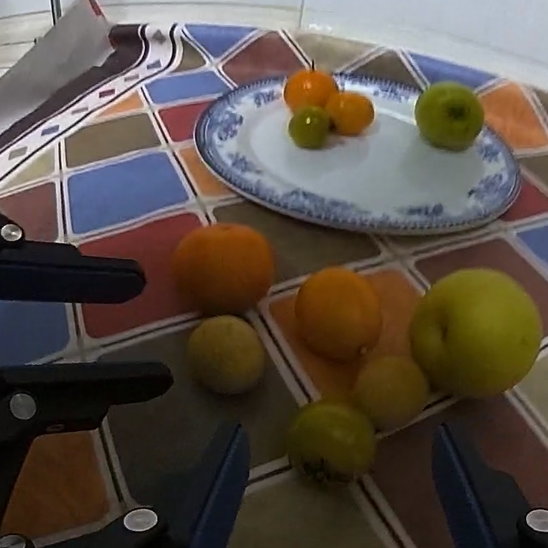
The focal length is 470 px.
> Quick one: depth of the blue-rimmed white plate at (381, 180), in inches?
Somewhere near 10.9 in.
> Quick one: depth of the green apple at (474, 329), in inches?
Somewhere near 5.9 in.
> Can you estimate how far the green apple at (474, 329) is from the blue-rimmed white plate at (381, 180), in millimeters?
I get 152 mm.
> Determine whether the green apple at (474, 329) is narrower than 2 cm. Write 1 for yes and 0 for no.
0
